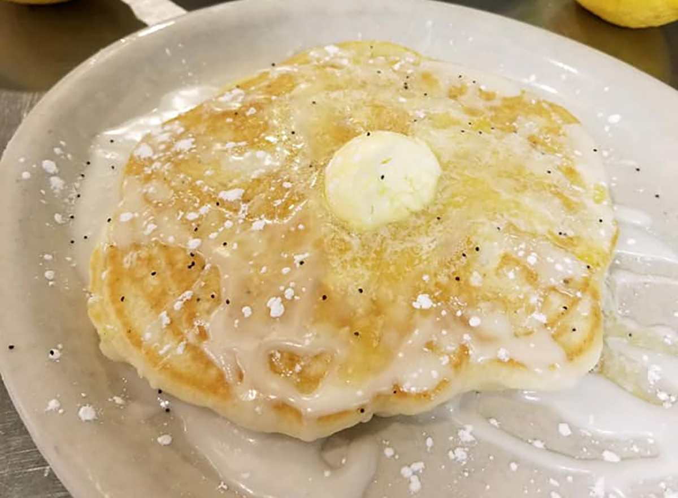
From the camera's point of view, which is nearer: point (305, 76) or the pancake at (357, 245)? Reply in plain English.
It's the pancake at (357, 245).
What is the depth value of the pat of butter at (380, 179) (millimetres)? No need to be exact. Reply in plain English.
I'd say 306 millimeters.
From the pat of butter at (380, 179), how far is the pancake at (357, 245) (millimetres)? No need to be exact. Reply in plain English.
Around 22 millimeters.
